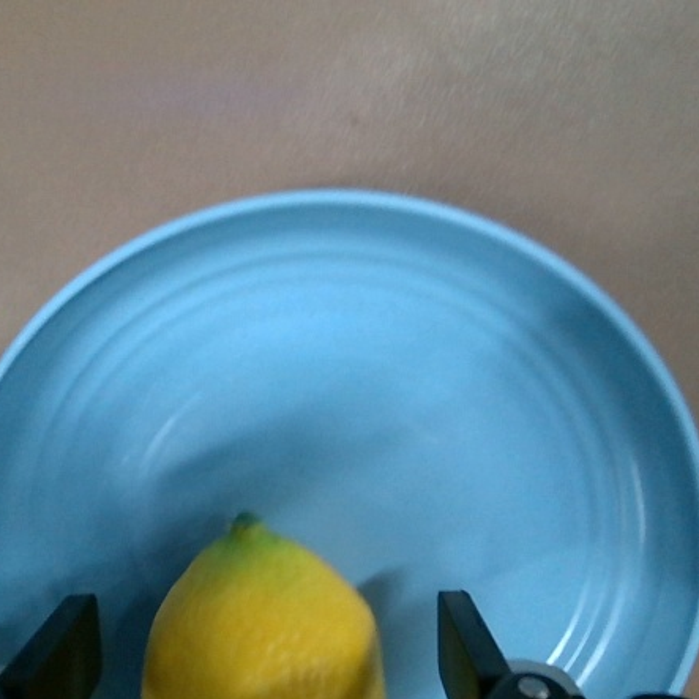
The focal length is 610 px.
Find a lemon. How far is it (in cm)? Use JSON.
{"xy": [262, 655], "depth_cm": 12.6}
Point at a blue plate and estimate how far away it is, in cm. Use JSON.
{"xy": [371, 370], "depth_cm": 15.7}
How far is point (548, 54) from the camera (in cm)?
15.1
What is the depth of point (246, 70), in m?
0.152
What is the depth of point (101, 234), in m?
0.160
